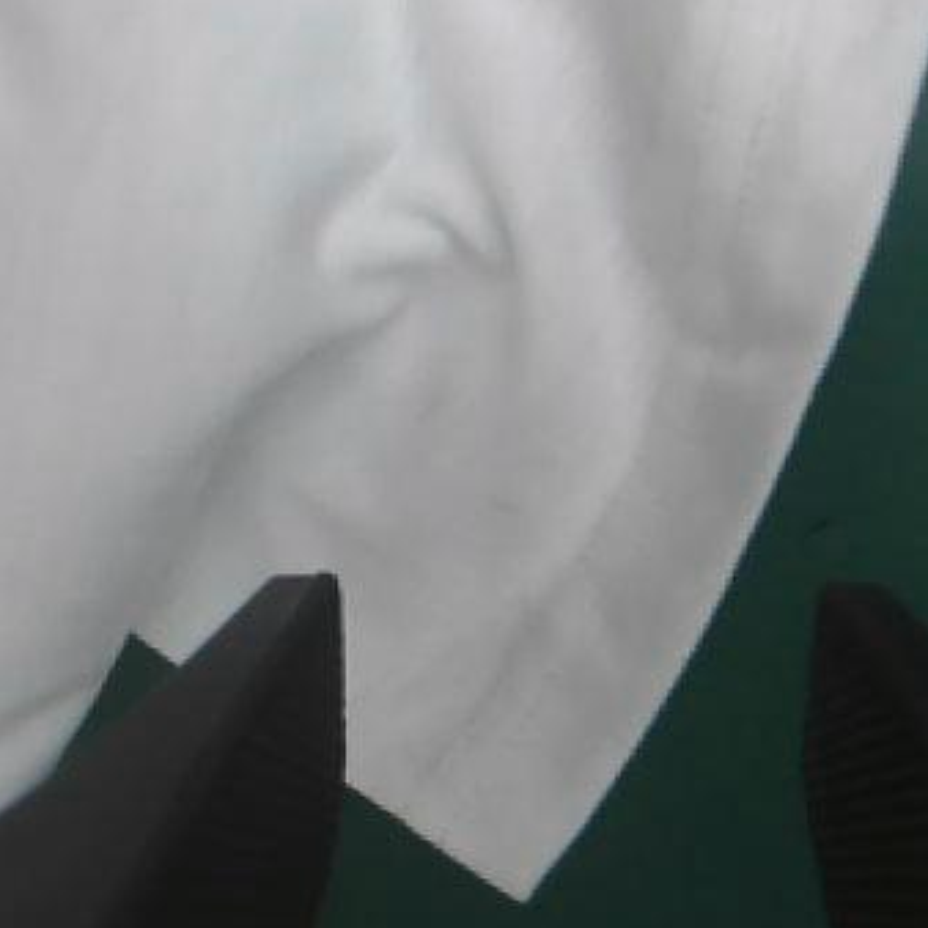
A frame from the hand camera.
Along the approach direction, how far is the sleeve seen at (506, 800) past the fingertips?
5.5 centimetres or so.
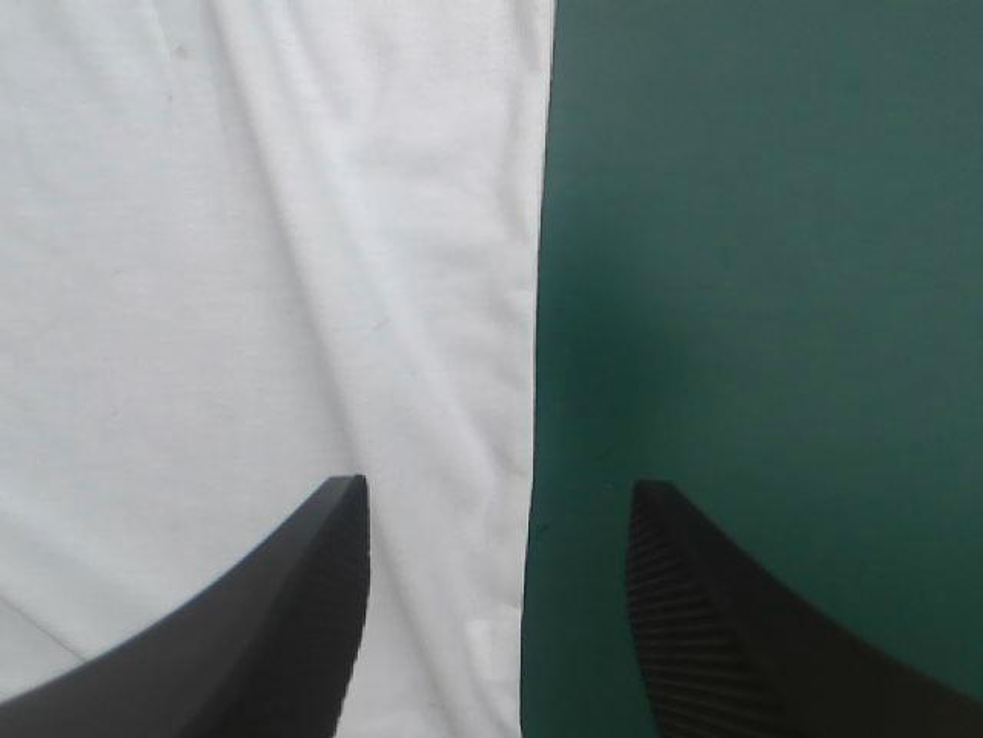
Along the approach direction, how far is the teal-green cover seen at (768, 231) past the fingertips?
12.6 centimetres or so.
